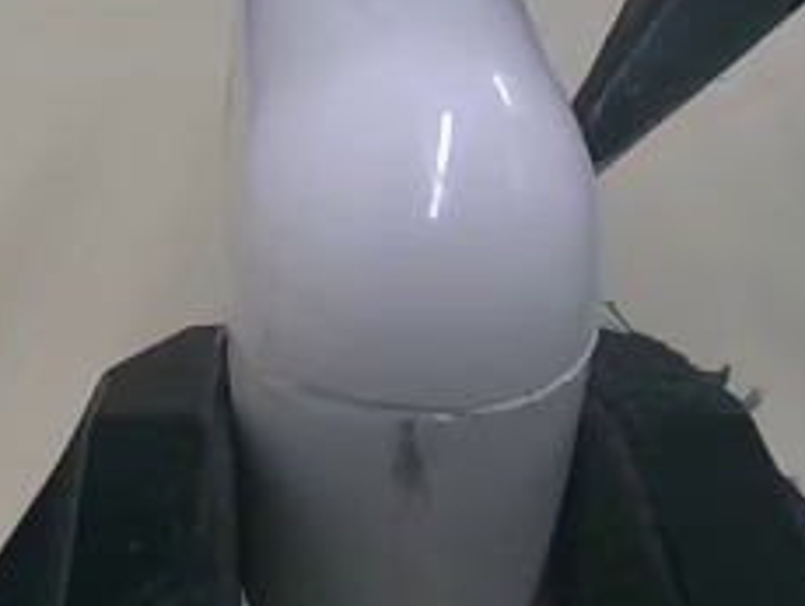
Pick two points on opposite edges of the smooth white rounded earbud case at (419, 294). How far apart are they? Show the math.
Real span ≈ 2.0 cm
Edges: (236, 294), (600, 294)
Apparent span = 600 - 236 = 364 px
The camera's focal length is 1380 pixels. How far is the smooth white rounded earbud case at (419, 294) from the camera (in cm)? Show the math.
Depth = focal length · real span / apparent span = 1380 · 2.0 / 364 = 7.6 cm
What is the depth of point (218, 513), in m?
0.070
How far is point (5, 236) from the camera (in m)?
0.353
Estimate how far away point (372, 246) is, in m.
0.070
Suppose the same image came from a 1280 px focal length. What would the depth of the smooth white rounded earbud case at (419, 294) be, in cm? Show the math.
Depth = focal length · real span / apparent span = 1280 · 2.0 / 364 = 7.0 cm
